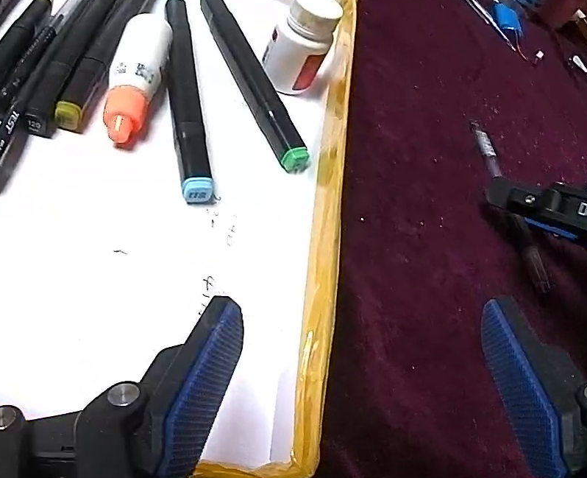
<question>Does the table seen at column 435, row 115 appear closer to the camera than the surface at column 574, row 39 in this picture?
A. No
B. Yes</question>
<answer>B.</answer>
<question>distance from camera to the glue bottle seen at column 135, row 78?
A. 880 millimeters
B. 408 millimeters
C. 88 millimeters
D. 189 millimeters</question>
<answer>D.</answer>
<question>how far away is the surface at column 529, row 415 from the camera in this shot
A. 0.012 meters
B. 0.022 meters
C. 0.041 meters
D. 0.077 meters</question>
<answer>D.</answer>
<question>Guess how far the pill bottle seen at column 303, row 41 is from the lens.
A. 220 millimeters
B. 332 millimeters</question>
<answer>A.</answer>
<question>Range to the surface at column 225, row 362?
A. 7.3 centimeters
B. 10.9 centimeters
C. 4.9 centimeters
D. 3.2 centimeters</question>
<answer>B.</answer>
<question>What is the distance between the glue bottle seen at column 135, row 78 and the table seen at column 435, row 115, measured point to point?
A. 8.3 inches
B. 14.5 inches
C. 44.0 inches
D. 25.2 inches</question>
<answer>A.</answer>
